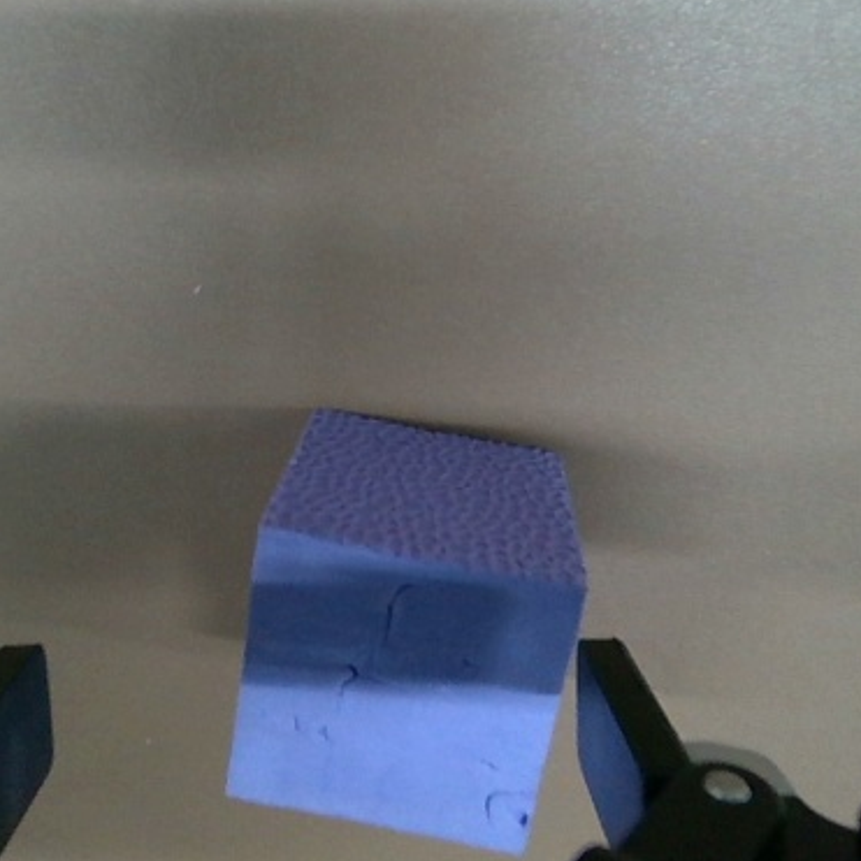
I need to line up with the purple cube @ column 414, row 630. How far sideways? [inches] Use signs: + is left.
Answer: -0.7
